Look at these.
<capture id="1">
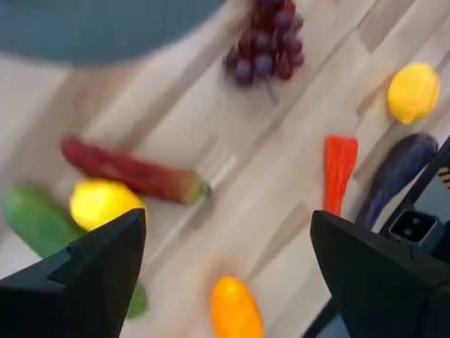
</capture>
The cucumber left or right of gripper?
left

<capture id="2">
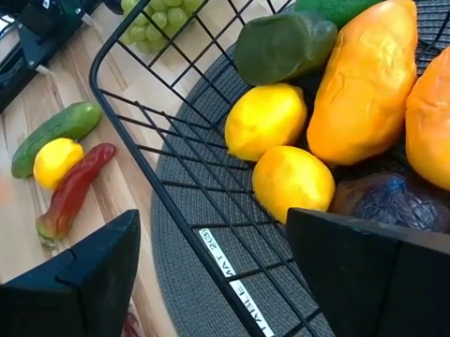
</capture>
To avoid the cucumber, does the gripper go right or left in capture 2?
right

